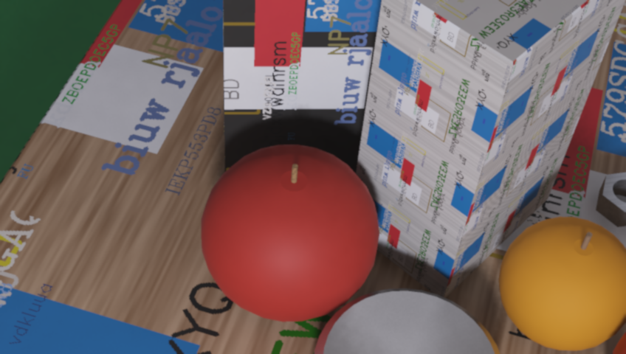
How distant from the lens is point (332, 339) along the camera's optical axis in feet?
1.46

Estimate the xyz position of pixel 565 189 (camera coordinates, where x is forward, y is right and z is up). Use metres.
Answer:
(0.555, 0.139, -0.007)

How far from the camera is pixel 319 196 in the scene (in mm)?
444

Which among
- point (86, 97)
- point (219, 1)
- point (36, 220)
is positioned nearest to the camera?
point (36, 220)

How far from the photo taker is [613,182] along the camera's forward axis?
54.2cm

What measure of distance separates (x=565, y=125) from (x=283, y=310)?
0.16 m

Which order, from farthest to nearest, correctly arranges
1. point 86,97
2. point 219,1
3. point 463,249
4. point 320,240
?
point 219,1
point 86,97
point 463,249
point 320,240

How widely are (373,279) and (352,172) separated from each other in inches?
2.71

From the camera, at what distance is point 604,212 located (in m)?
0.54

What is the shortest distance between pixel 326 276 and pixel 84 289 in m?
0.13

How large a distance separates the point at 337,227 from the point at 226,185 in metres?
0.06

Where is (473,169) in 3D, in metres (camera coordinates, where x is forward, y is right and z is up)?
(0.427, 0.068, 0.003)

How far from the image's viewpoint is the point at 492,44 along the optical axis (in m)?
0.38

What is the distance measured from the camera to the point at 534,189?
1.680 ft

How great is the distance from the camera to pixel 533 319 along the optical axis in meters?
0.46

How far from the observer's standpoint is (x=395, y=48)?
419 mm

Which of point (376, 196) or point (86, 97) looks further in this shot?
point (86, 97)

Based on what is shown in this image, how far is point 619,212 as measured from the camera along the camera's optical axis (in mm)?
532

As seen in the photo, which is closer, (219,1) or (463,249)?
(463,249)

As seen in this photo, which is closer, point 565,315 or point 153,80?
point 565,315

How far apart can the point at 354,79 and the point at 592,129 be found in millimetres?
176

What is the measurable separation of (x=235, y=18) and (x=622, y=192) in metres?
0.24

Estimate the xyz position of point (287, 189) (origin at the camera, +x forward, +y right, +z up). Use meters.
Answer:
(0.443, -0.011, -0.005)
